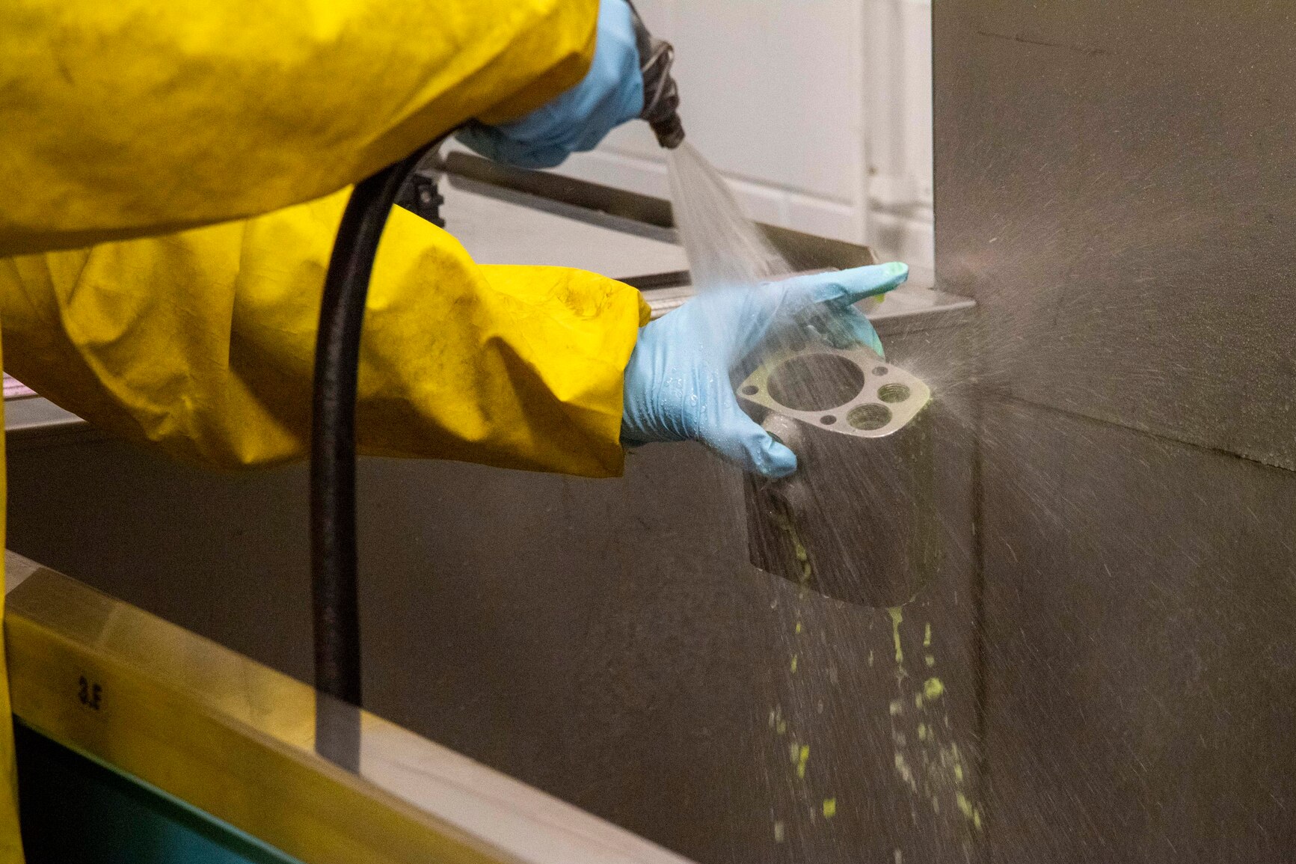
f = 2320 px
**Range to the blue nitrile glove at pixel (728,336)? No need to be exact.**
Around 150 cm

**Tell me how far into the scene the spot at (956,682) sits, measured from the camera. No need to be exact.**
Around 177 cm

**camera distance: the spot at (16,120) less than the spot at (161,402)?**
Yep

**What distance is the spot at (1045,264) from the camera at? No need to be exact.**
Around 163 cm

**The blue nitrile glove at pixel (728,336) and the spot at (956,682): distance? No need to be exact.**
Around 40 cm

**How far apart, point to point, are the spot at (16,120) and the spot at (161,402)? No need to be exact.**
Around 34 cm

